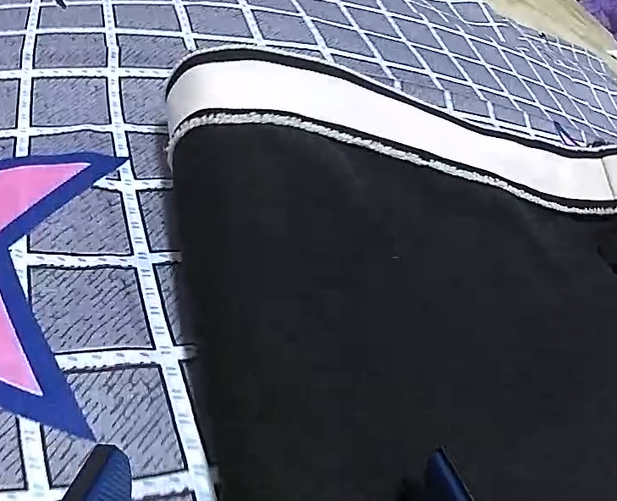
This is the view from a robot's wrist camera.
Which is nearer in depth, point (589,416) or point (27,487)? Point (27,487).
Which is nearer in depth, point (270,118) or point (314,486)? Point (314,486).
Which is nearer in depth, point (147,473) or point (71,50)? Point (147,473).
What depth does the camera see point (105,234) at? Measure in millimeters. 165 mm.
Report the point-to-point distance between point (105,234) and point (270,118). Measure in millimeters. 72 mm.
